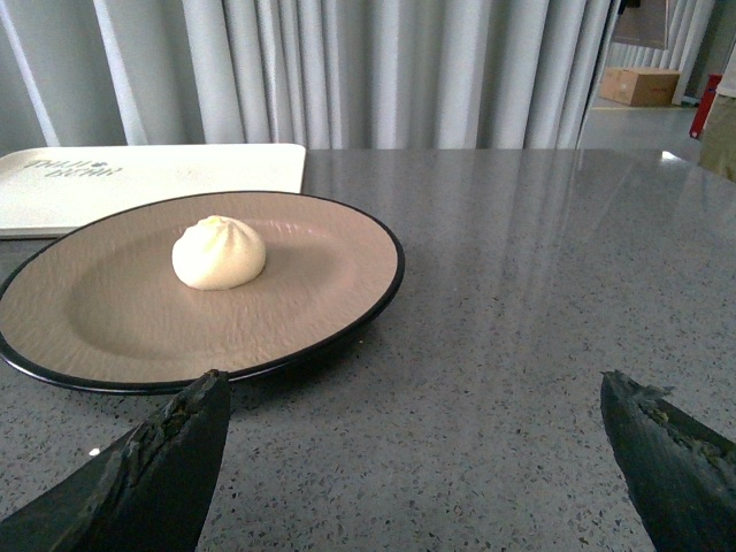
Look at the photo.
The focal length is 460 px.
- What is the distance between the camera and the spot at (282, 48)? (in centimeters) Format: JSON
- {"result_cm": 59.4}
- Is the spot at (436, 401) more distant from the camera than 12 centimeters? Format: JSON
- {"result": true}
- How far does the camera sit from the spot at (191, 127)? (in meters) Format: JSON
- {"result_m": 0.675}
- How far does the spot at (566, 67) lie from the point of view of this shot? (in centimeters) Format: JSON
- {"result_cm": 62.5}
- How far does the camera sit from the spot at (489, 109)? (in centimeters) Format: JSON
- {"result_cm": 68.9}
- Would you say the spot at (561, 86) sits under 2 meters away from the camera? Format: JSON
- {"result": true}
